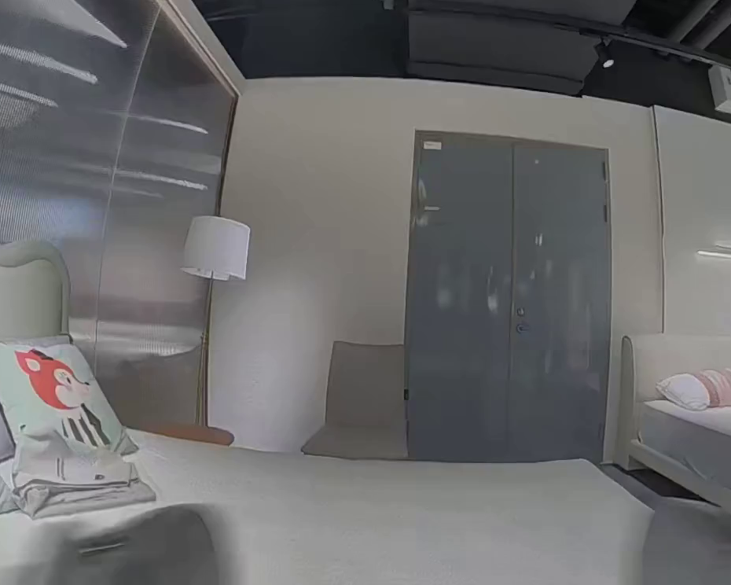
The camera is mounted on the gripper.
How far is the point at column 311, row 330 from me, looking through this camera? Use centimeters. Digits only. 298.1
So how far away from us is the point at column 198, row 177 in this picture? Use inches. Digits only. 110.4
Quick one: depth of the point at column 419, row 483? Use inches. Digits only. 44.6
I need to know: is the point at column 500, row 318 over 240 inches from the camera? no
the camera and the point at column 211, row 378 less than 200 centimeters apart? no
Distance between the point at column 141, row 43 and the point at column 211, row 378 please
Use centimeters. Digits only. 214.4
